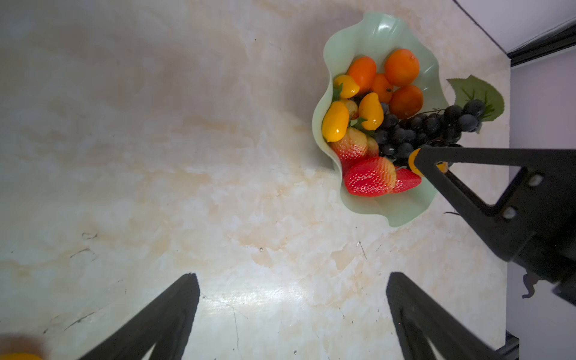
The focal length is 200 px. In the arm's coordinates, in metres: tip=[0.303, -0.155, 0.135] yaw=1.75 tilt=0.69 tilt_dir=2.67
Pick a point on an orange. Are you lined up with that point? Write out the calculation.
Orange: at (403, 64)
Where the gripper would land if lowered straight down: (233, 231)
Gap right in the picture ~ 0.186 m
Gap up in the picture ~ 0.182 m
Picture right, in the arm's axes = (cos(yaw), sin(yaw)) = (cos(1.75), sin(1.75)) = (-0.178, 0.984)
Picture up, in the arm's axes = (-sin(yaw), cos(yaw)) = (-0.984, -0.178)
Move = gap right * picture right + gap up * picture up = 0.186 * (-0.178, 0.984) + 0.182 * (-0.984, -0.178) = (-0.212, 0.151) m
Target = tip + move = (0.303, -0.155) + (-0.212, 0.151) = (0.091, -0.004) m
Length of the move = sqrt((-0.212)**2 + 0.151**2) = 0.260 m
Lined up (within 0.02 m)? 0.260 >= 0.02, so no
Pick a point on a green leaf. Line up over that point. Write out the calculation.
Green leaf: at (471, 88)
Where the gripper would land if lowered straight down: (233, 231)
Gap right in the picture ~ 0.264 m
Gap up in the picture ~ 0.156 m
Picture right, in the arm's axes = (cos(yaw), sin(yaw)) = (cos(1.75), sin(1.75)) = (-0.178, 0.984)
Picture up, in the arm's axes = (-sin(yaw), cos(yaw)) = (-0.984, -0.178)
Move = gap right * picture right + gap up * picture up = 0.264 * (-0.178, 0.984) + 0.156 * (-0.984, -0.178) = (-0.200, 0.232) m
Target = tip + move = (0.303, -0.155) + (-0.200, 0.232) = (0.103, 0.077) m
Length of the move = sqrt((-0.200)**2 + 0.232**2) = 0.306 m
Lined up before moving (within 0.02 m)? 0.306 >= 0.02, so no
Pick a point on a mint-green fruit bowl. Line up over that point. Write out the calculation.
Mint-green fruit bowl: at (381, 34)
Where the gripper would land if lowered straight down: (233, 231)
Gap right in the picture ~ 0.156 m
Gap up in the picture ~ 0.213 m
Picture right, in the arm's axes = (cos(yaw), sin(yaw)) = (cos(1.75), sin(1.75)) = (-0.178, 0.984)
Picture up, in the arm's axes = (-sin(yaw), cos(yaw)) = (-0.984, -0.178)
Move = gap right * picture right + gap up * picture up = 0.156 * (-0.178, 0.984) + 0.213 * (-0.984, -0.178) = (-0.237, 0.116) m
Target = tip + move = (0.303, -0.155) + (-0.237, 0.116) = (0.066, -0.039) m
Length of the move = sqrt((-0.237)**2 + 0.116**2) = 0.264 m
Lined up before moving (within 0.02 m)? 0.264 >= 0.02, so no
